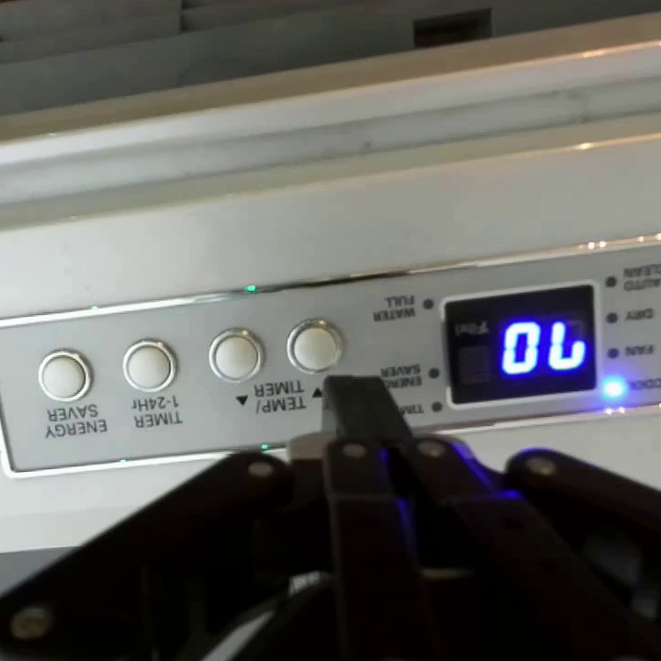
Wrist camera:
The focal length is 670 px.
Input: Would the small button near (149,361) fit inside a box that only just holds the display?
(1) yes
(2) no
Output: 1
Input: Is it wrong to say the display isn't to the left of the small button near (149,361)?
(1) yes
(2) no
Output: 2
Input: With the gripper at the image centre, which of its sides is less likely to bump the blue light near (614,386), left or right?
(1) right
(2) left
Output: 2
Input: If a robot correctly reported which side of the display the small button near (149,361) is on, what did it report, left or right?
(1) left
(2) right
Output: 1
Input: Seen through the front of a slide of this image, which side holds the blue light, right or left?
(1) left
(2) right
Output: 2
